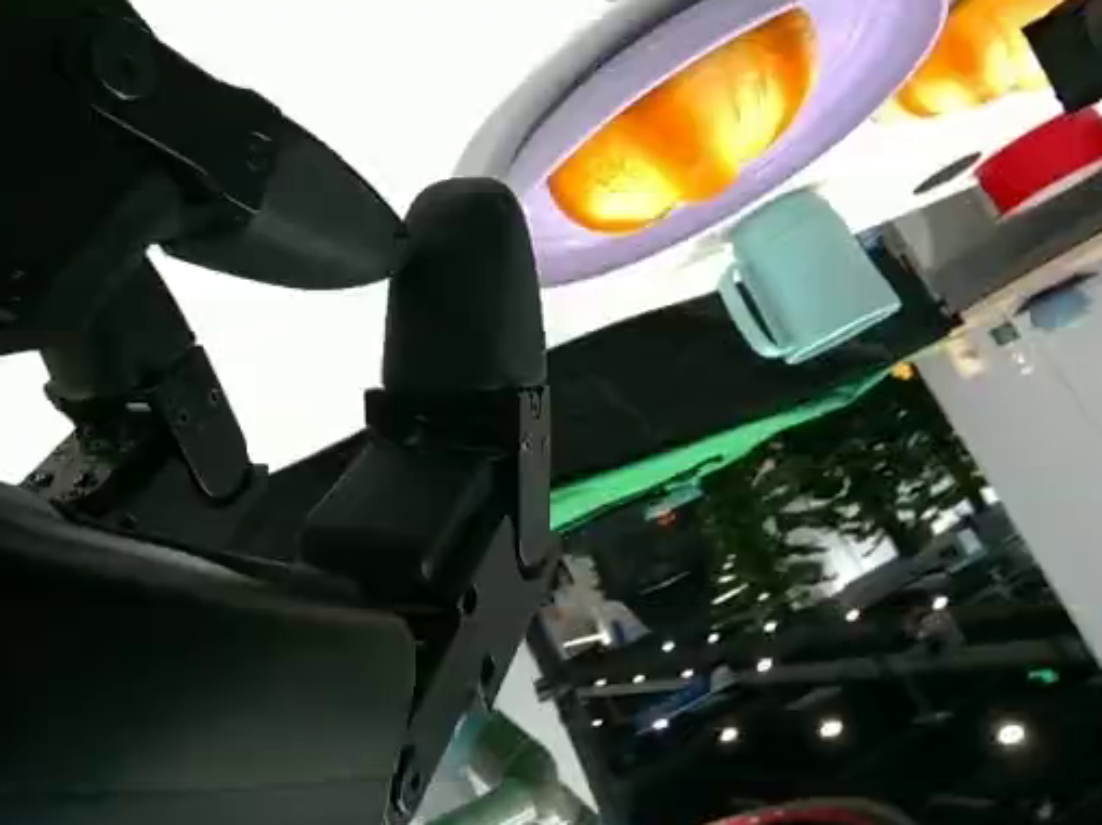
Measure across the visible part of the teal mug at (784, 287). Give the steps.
Real size: about 9.4 cm
Opposite edges: (732, 320), (859, 241)
Apparent size = sqrt((859 - 732)^2 + (320 - 241)^2) = 150 px
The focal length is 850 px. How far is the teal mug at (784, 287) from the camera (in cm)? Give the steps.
Depth = focal length * real size / apparent size = 850 * 9.4 / 150 = 53.3 cm
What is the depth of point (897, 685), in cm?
437.8
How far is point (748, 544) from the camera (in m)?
4.171
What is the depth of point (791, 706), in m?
4.697
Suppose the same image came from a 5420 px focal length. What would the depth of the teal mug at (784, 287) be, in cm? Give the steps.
Depth = focal length * real size / apparent size = 5420 * 9.4 / 150 = 339.7 cm
